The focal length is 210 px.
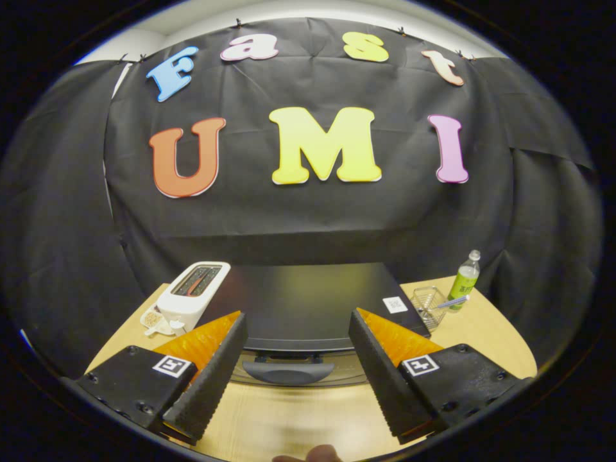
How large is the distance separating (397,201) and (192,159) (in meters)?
0.698

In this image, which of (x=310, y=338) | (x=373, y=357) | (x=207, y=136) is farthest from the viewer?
(x=207, y=136)

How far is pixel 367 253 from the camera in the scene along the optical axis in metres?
0.674

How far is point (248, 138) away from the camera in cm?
57.0

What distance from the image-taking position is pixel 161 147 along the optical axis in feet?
1.784

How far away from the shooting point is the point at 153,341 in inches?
13.17

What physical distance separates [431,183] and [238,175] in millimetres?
654

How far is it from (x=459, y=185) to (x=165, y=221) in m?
1.118

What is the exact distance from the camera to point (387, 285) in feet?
1.108

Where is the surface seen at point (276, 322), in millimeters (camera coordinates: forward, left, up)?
(251, 41, -141)

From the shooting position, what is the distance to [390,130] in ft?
1.907

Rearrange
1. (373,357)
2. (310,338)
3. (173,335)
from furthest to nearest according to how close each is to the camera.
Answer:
(173,335) → (310,338) → (373,357)

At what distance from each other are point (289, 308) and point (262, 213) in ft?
1.337

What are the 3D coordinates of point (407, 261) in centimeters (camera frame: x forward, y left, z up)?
(69.3, -36.9, -12.7)

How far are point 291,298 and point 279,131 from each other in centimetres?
55.2

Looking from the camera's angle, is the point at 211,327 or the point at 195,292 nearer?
the point at 211,327

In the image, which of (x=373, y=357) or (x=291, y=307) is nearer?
(x=373, y=357)

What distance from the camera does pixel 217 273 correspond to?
435 mm

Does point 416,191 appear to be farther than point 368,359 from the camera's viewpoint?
Yes

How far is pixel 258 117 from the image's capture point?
21.84 inches

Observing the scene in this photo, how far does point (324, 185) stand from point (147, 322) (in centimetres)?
71.1

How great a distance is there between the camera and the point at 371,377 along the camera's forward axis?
79 mm

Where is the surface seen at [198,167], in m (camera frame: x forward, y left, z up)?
(0.577, 0.354, 0.242)
